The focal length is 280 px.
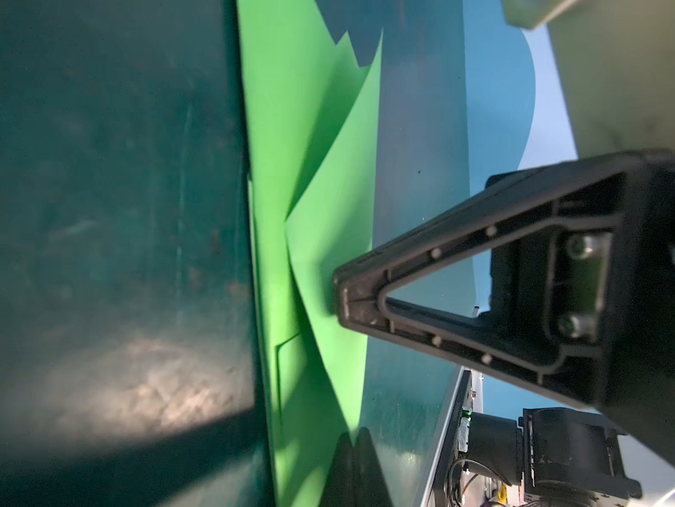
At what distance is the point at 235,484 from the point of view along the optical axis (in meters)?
0.076

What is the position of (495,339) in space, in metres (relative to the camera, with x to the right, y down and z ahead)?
(0.050, 0.025, 0.085)

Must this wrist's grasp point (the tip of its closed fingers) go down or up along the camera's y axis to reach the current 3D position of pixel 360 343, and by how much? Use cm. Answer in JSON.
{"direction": "up", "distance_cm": 2.1}

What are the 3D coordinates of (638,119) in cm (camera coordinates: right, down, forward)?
(8.5, -3.5, 7.5)

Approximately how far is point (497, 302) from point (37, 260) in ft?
0.379

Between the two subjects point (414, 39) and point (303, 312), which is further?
point (414, 39)

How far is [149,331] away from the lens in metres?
0.060

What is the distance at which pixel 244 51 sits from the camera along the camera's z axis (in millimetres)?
76

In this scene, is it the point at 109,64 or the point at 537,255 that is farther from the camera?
the point at 537,255

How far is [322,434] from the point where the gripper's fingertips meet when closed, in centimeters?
1.8

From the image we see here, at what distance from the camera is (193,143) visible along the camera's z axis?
6.9 cm

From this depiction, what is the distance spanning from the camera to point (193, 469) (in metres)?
0.067

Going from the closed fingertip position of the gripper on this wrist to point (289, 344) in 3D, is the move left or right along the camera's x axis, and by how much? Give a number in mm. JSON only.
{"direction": "left", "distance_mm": 20}

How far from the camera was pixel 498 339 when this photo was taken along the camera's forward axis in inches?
3.35

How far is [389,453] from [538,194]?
0.503 ft

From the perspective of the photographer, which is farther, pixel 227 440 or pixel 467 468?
pixel 467 468

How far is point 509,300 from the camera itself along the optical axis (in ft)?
0.302

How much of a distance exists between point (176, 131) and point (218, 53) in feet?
0.077

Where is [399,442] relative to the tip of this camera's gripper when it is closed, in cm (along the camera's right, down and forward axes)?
(3.4, 5.7, 8.1)

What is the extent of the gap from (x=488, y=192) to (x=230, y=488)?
0.105 metres

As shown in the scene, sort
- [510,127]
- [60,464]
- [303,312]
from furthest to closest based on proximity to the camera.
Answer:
[510,127]
[303,312]
[60,464]

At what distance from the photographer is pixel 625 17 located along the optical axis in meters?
0.066

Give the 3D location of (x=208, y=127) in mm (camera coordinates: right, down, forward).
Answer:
(-31, -28, 71)

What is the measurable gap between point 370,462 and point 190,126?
89 mm

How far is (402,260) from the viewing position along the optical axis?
80mm

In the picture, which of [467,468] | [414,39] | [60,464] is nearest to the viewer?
[60,464]

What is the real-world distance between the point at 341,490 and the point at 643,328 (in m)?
0.084
